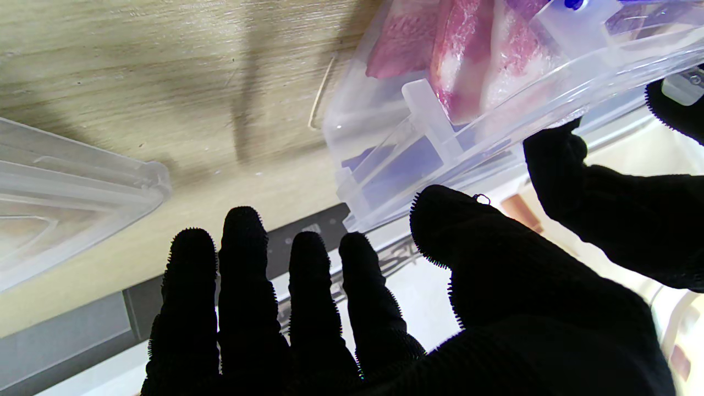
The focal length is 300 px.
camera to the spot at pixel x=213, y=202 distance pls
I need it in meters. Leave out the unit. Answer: 0.233
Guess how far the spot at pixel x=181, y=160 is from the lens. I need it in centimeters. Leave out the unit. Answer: 15.4
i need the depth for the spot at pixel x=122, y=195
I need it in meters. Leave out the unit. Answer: 0.134
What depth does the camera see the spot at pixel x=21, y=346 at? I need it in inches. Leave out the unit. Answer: 13.5
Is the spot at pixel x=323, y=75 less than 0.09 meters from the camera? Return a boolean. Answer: False
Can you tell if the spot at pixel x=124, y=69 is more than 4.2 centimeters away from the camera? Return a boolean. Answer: True
